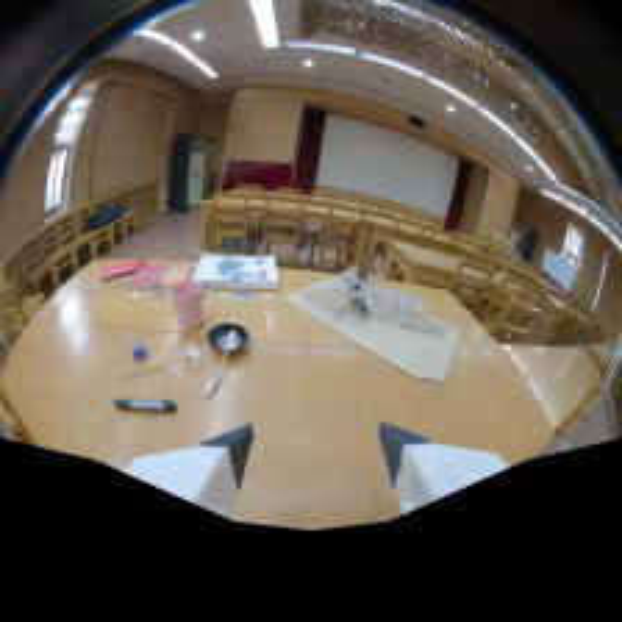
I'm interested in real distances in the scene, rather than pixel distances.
Operator: Could you work out the distance between point [298, 317] and point [279, 331]?
Robot: Roughly 0.084 meters.
Operator: Compute the depth of point [279, 331] in camera coordinates.
Robot: Roughly 0.605 meters.
Operator: If I'm looking through this camera, how far away is point [281, 179]?
Robot: Roughly 5.148 meters.
Operator: Tell me which of point [309, 501] and point [298, 317] sits nearer to the lens.
Robot: Point [309, 501].
Operator: Compute the depth of point [401, 156] in camera coordinates.
Robot: Roughly 5.441 meters.
Operator: Taking 3 meters as the threshold, is point [176, 195] beyond it from the camera?
Robot: Yes.
Operator: What's the range from the camera to point [212, 337]?
Robot: Roughly 0.512 meters.
Operator: what is distance between point [309, 501] and point [176, 195]
Robot: Roughly 6.683 meters.
